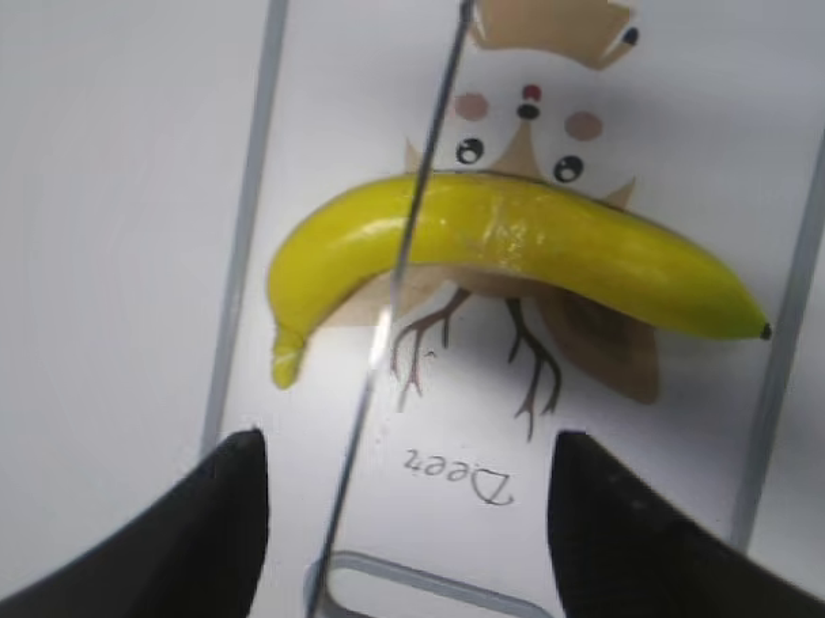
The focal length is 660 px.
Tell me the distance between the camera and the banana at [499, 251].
0.235 meters, roughly.
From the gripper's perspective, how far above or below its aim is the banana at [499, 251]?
A correction of 0.008 meters up.
